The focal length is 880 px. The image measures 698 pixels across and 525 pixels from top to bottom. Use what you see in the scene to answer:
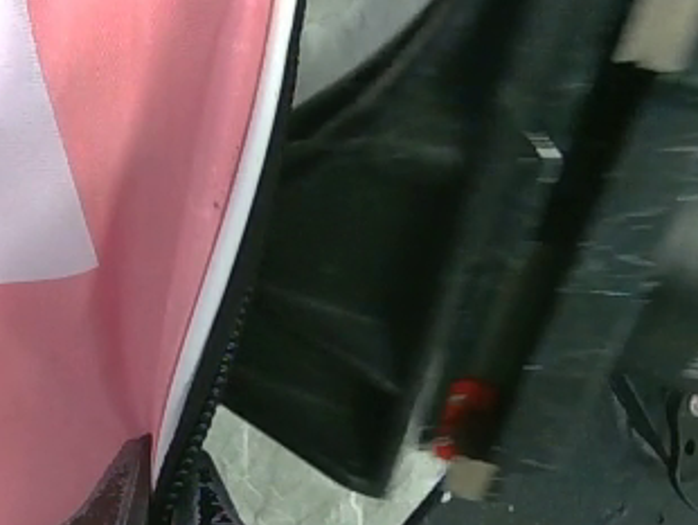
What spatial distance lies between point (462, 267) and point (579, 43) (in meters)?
0.035

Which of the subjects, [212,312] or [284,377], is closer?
[212,312]

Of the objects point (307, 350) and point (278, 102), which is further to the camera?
point (307, 350)

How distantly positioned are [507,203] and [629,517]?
0.234 meters

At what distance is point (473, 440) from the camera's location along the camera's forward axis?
153mm

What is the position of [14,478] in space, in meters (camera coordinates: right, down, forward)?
(-0.063, 0.041, 0.157)

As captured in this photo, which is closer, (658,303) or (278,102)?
(278,102)

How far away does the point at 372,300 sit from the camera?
0.488 feet

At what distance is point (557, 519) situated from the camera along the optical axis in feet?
1.010

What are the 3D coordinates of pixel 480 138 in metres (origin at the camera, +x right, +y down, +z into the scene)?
(0.018, -0.017, 0.129)

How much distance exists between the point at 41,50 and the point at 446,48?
0.216 feet

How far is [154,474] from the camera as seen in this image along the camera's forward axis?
12.1 cm

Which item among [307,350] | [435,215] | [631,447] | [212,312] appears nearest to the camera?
[212,312]

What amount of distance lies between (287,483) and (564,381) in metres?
0.128

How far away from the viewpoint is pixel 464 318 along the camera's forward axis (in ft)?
0.464

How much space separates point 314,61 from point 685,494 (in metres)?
0.216

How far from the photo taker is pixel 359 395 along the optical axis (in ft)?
0.515

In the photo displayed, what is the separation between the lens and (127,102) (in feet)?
0.469

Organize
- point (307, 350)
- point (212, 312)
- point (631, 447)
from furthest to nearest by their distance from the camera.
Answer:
point (631, 447)
point (307, 350)
point (212, 312)

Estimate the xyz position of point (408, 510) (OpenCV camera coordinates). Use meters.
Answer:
(0.018, 0.077, 0.274)

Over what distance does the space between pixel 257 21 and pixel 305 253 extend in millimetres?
41

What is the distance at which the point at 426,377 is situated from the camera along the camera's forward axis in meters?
0.146

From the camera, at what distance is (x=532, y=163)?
12.6 centimetres
